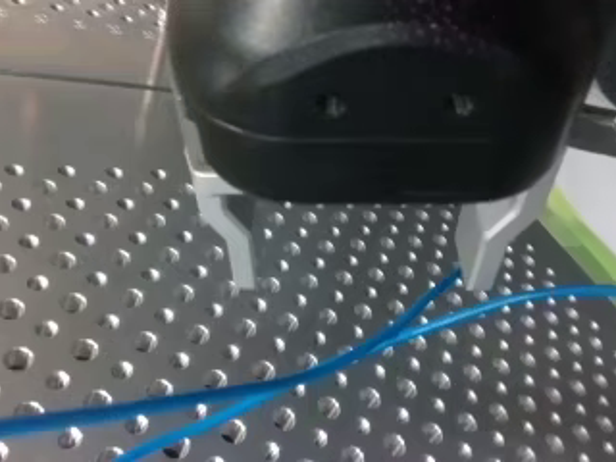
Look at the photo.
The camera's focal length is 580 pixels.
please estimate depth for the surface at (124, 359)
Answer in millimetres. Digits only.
201
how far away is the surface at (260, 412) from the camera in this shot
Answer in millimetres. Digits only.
207
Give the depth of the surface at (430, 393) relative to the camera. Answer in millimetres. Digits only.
245
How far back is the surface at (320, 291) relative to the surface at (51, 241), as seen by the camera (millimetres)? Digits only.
39
